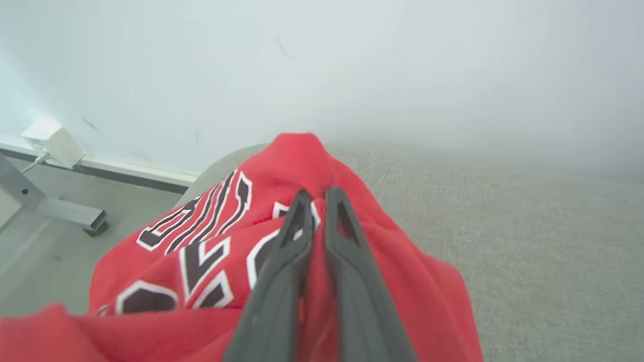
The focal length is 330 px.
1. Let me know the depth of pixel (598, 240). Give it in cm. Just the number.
21.3
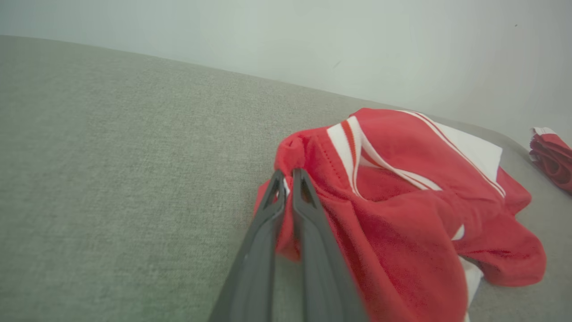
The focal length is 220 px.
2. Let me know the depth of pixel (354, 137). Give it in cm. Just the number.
13.0
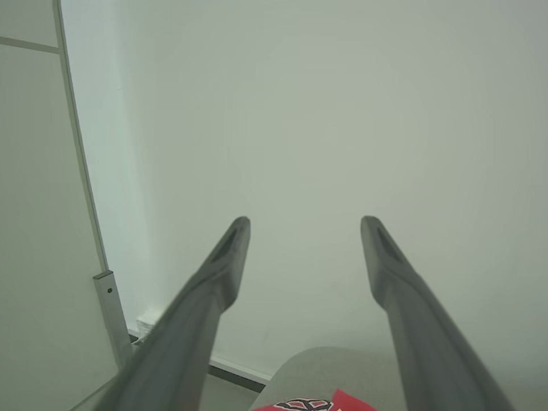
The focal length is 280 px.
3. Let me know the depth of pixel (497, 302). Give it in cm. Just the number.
43.2
